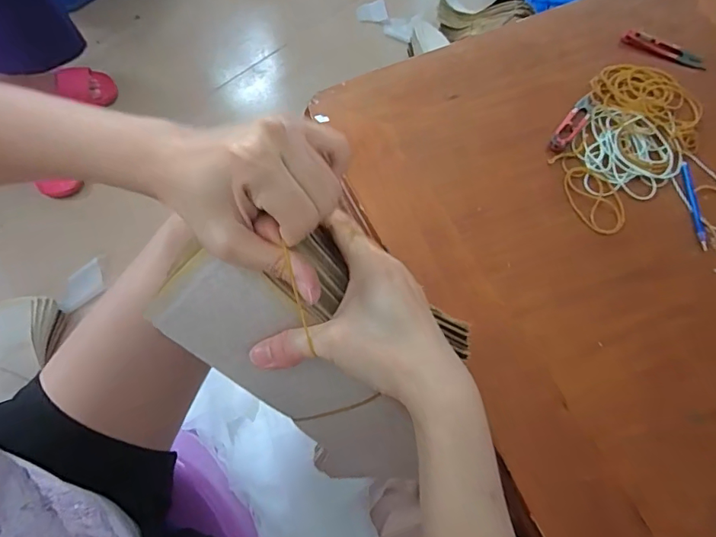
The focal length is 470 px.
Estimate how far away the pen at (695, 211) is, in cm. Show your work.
Edge pixels: (683, 162), (705, 250)
Actual span across the line of sight ~ 9.8 cm
Apparent span = sqrt((705 - 683)**2 + (250 - 162)**2) = 91 px
Depth = focal length * actual span / apparent span = 470 * 9.8 / 91 = 50.6 cm
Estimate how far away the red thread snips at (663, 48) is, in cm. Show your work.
Edge pixels: (622, 36), (705, 68)
Actual span across the line of sight ~ 11.2 cm
Apparent span = sqrt((705 - 622)**2 + (68 - 36)**2) = 89 px
Depth = focal length * actual span / apparent span = 470 * 11.2 / 89 = 59.1 cm
